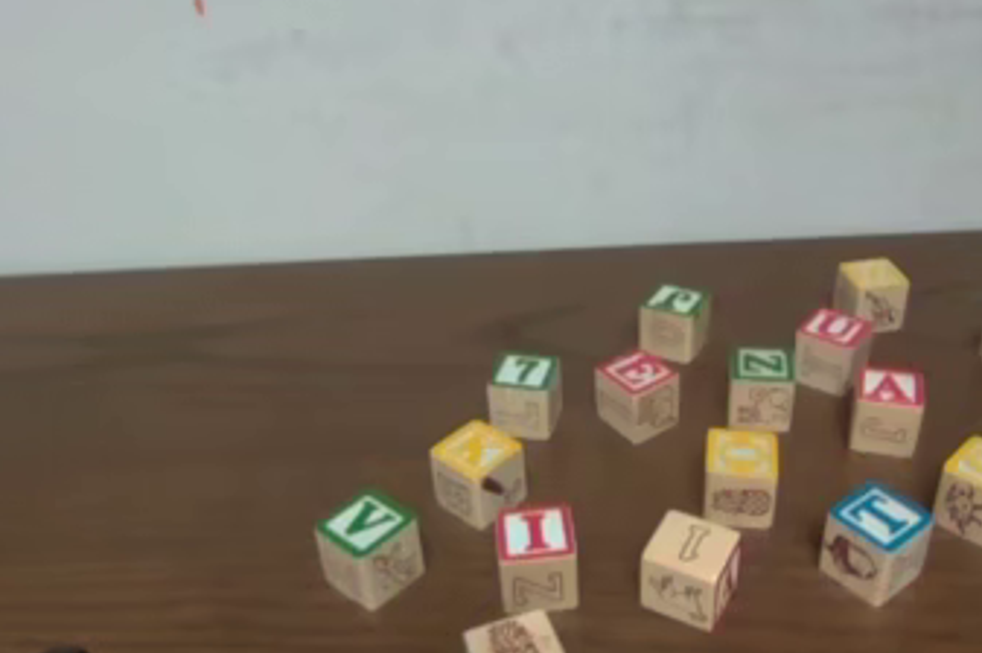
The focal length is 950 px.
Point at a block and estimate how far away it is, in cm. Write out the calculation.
Pixel: (692, 555)
Edges: (642, 554), (736, 586)
Size in pixels = sqrt((736 - 642)**2 + (586 - 554)**2) = 99 px
Physical size ~ 3.8 cm
Depth = focal length * physical size / size in pixels = 950 * 3.8 / 99 = 36.5 cm
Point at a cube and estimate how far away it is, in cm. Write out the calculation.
Pixel: (872, 555)
Edges: (851, 590), (898, 497)
Size in pixels = sqrt((898 - 851)**2 + (590 - 497)**2) = 104 px
Physical size ~ 4.1 cm
Depth = focal length * physical size / size in pixels = 950 * 4.1 / 104 = 37.5 cm
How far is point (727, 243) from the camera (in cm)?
62.6
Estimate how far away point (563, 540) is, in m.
0.365
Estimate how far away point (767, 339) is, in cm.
53.0
